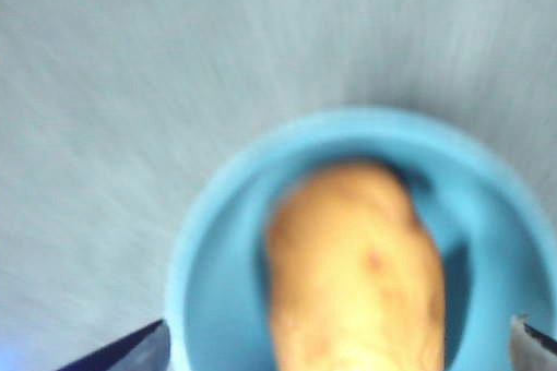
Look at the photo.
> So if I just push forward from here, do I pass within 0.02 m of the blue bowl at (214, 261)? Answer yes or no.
No
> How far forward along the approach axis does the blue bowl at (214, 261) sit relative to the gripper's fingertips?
Approx. 1.7 in
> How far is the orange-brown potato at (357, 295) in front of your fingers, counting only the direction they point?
Approx. 0.5 in
